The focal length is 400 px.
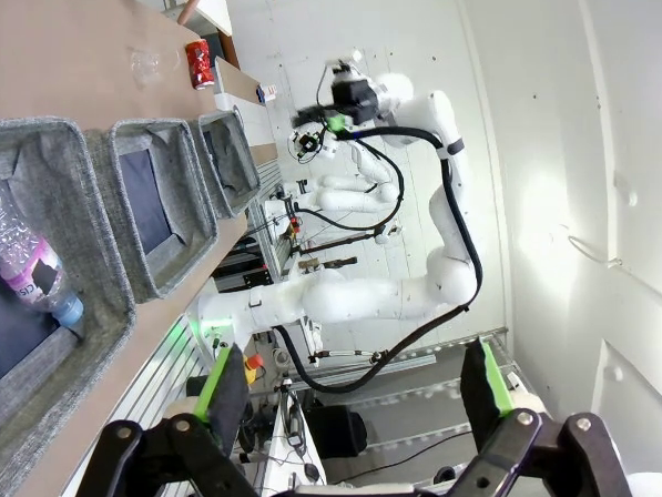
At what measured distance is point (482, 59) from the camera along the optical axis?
10.416 feet

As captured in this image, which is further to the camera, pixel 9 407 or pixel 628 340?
pixel 628 340

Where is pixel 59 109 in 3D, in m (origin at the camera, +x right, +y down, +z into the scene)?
(-0.337, -0.172, 0.398)

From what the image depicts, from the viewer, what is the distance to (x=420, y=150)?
3.561 metres

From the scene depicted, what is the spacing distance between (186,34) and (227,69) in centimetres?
121.6

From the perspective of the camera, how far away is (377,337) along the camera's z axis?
380.0 cm

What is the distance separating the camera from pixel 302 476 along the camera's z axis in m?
1.167

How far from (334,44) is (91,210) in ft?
11.429

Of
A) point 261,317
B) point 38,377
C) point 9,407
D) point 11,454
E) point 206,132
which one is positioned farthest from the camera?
point 261,317

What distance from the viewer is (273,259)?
6.954ft

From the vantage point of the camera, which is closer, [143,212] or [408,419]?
[143,212]

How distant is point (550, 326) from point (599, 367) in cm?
71.3

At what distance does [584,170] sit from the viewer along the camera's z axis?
85.56 inches

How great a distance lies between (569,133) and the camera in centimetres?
225.2

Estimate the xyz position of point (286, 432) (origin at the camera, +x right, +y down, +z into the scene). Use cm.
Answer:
(-13.7, 56.5, 114.9)

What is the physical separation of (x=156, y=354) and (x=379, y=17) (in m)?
3.465

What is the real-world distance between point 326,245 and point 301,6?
224.9 centimetres

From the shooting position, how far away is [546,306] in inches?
117.73

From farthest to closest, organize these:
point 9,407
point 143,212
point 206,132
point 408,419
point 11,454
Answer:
point 408,419 → point 206,132 → point 143,212 → point 9,407 → point 11,454

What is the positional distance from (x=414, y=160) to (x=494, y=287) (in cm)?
152.3

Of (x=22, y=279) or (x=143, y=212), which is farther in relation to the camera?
(x=143, y=212)

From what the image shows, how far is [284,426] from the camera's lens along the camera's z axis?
44.89 inches

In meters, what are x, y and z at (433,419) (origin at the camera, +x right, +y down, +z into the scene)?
(0.902, 1.514, 3.265)
